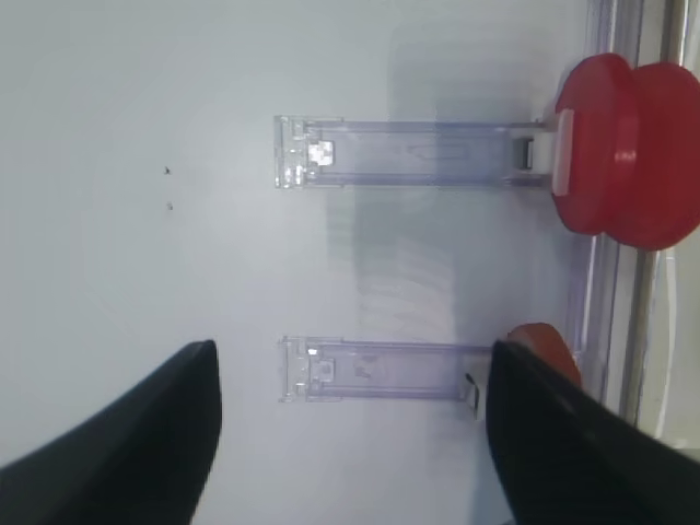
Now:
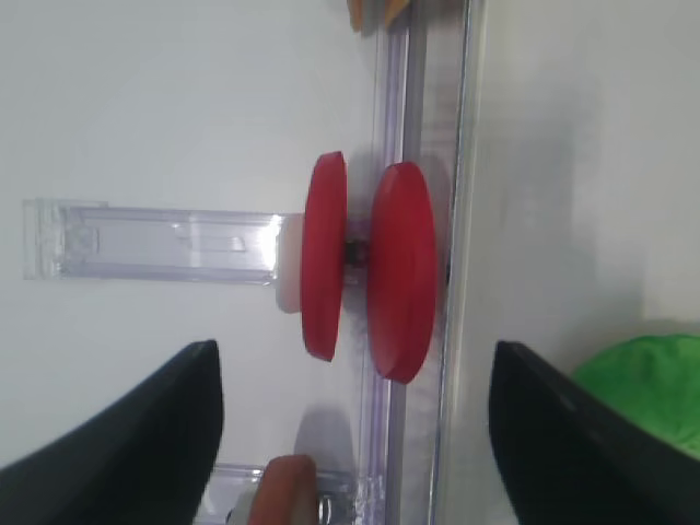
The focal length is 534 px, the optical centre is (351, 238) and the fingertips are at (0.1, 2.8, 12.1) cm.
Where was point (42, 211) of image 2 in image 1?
[288, 126]
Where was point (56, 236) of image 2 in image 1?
[300, 149]
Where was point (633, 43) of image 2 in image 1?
out of view
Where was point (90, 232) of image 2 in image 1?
[327, 145]
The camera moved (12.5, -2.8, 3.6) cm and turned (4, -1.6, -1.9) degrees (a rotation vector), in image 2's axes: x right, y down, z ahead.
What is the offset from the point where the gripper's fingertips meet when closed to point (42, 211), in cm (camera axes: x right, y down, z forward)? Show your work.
In image 1: (288, 126)
Lens distortion: small
With the camera's turn undone = (288, 126) rotated by (-4, 1.6, 1.9) degrees = (307, 163)
Disparity in x = 307 - 42 = 265 px
Pixels from centre = 307 - 351 = -44 px
Depth = (focal length × move right - pixels from centre × move ahead) / disparity = (534 × 12.5 - (-44) × 3.6) / 265 = (6675 - (-158.4)) / 265 = 6833.4 / 265 = 25.8 cm
Right of the camera = (x - centre x) × depth / focal length = (42 - 351) × 25.8 / 534 = -14.9 cm
Down from the camera = (y - centre y) × depth / focal length = (211 - 238) × 25.8 / 534 = -1.3 cm
Offset = (right, down, depth) - fingertips = (-14.9, -1.3, 25.8) - (0.1, 2.8, 12.1) = (-15.0, -4.1, 13.7) cm
Between the fingers? no
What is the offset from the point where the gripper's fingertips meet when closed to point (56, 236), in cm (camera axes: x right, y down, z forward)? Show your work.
In image 1: (300, 149)
Lens distortion: small
With the camera's turn undone = (300, 149) rotated by (-4, 1.6, 1.9) degrees = (318, 186)
Disparity in x = 318 - 56 = 262 px
Pixels from centre = 318 - 351 = -33 px
Depth = (focal length × move right - pixels from centre × move ahead) / disparity = (534 × 12.5 - (-33) × 3.6) / 262 = (6675 - (-118.8)) / 262 = 6793.8 / 262 = 25.9 cm
Right of the camera ≈ -14.1 cm
Down from the camera ≈ -0.1 cm
Offset = (right, down, depth) - fingertips = (-14.1, -0.1, 25.9) - (0.1, 2.8, 12.1) = (-14.2, -2.9, 13.8) cm
Between the fingers? no
